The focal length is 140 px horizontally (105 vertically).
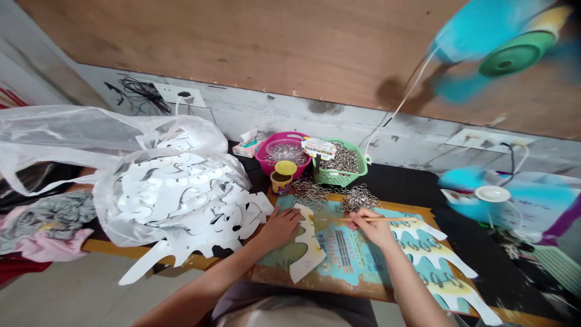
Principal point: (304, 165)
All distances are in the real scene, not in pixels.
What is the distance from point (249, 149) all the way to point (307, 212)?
1.345 ft

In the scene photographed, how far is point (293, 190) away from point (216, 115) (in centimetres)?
54.9

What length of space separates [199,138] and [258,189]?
32.2 cm

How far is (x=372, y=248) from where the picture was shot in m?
0.39

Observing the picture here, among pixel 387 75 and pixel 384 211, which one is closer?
pixel 387 75

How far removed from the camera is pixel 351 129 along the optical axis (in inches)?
23.06

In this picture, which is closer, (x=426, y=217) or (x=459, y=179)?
(x=426, y=217)

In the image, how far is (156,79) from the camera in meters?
0.51

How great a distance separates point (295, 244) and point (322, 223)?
10.4 cm

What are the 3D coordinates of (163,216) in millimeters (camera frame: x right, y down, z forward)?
(-301, 145, 304)

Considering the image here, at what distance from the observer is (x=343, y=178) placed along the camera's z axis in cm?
50.2

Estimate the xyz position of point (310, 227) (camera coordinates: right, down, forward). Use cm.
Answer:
(1.9, 24.0, 41.0)

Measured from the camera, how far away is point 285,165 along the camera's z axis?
42.6 centimetres

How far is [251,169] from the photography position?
1.914 feet

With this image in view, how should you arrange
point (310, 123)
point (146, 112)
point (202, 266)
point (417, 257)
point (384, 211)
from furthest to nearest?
point (146, 112) > point (310, 123) > point (384, 211) > point (417, 257) > point (202, 266)

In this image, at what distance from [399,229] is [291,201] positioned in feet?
1.18

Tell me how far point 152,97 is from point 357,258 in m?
1.01

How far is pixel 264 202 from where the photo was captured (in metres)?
0.45

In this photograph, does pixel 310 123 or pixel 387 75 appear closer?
pixel 387 75

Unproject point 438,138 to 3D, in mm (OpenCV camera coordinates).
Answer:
(543, -141, 569)

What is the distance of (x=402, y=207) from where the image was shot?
0.52 m

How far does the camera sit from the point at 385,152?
66.2 cm

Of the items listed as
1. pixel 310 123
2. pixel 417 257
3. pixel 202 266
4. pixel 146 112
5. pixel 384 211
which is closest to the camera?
pixel 202 266
